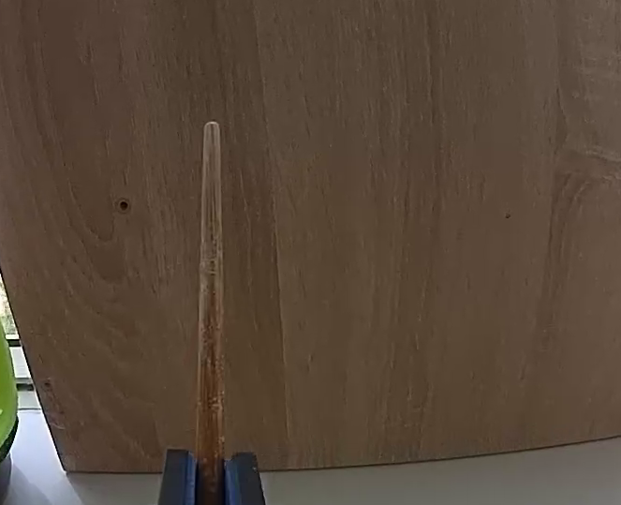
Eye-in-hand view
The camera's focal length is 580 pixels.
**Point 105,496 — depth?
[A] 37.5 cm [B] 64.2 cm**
[A] 37.5 cm

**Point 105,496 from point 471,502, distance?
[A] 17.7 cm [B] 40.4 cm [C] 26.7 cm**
[C] 26.7 cm

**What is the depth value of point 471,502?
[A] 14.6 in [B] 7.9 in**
[A] 14.6 in

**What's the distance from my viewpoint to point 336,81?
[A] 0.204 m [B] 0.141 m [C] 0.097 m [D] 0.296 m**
[D] 0.296 m

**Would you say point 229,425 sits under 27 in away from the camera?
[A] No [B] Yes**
[B] Yes

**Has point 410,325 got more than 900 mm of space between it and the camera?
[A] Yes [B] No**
[B] No

